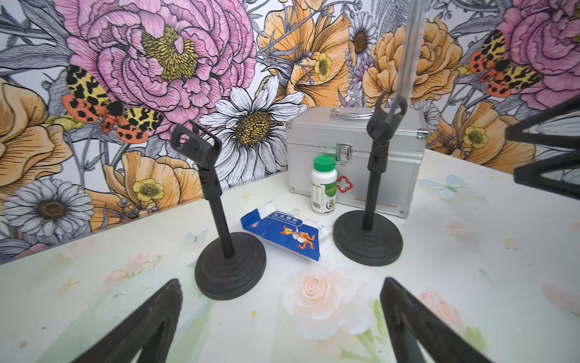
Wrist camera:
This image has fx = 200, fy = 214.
Q1. Along whichever side is longest, how long is the white plastic bottle at pixel column 323, row 195 (mm)? Roughly is fine.
A1. about 112 millimeters

Q2. how wide would u say the white plastic bottle at pixel column 323, row 195 is
(in mm) Roughly is fine.
A2. about 47 millimeters

Q3. distance from camera to the case at pixel column 325, row 131 (mm)? Roughly is fine.
A3. about 400 millimeters

